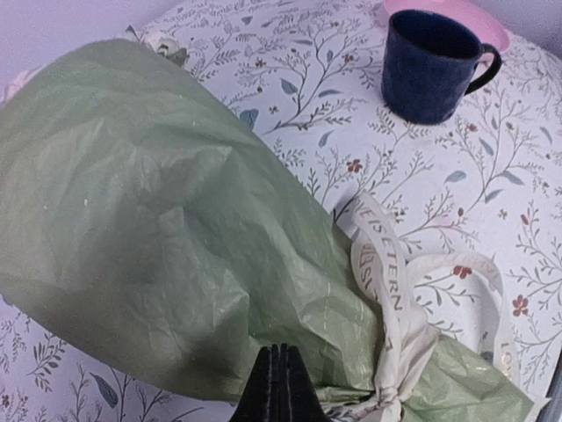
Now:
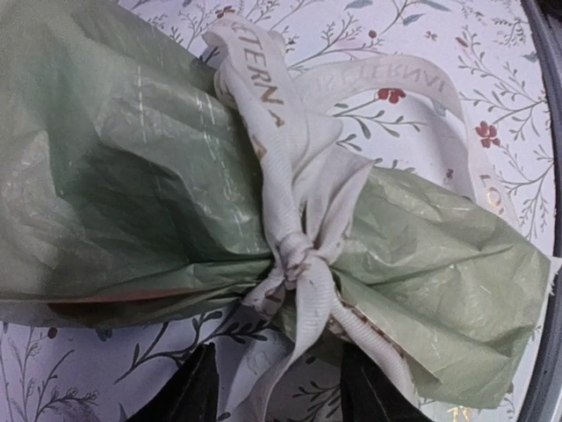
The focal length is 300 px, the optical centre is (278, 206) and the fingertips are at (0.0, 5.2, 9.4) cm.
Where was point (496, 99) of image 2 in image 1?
[536, 275]
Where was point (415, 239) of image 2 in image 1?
[447, 391]
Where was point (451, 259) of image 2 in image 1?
[464, 403]
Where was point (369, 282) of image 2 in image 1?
[415, 409]
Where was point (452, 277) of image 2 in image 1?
[462, 411]
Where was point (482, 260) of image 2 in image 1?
[482, 404]
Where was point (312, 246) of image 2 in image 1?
[397, 393]
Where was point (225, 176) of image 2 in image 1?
[360, 348]
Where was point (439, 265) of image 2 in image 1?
[456, 406]
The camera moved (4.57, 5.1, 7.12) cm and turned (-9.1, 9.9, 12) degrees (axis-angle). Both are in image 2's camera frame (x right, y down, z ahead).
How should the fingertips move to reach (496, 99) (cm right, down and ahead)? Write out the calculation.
Match in image 1: (536, 275)
Lens distortion: too large to triangulate
Depth ≈ 14.7 cm
Right of the camera ≈ 13.8 cm
Down from the camera ≈ -6.8 cm
Offset = (right, down, depth) - fingertips = (13.8, -6.8, 14.7) - (0.0, 5.2, 9.4) = (13.8, -12.0, 5.3) cm
Between the fingers? no
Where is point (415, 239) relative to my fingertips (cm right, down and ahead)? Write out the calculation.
Match in image 1: (447, 391)
Lens distortion: too large to triangulate
Depth ≈ 8.4 cm
Right of the camera ≈ 4.2 cm
Down from the camera ≈ 1.0 cm
Offset = (right, down, depth) - fingertips = (4.2, 1.0, 8.4) - (0.0, 5.2, 9.4) = (4.2, -4.2, -1.0) cm
Between the fingers? no
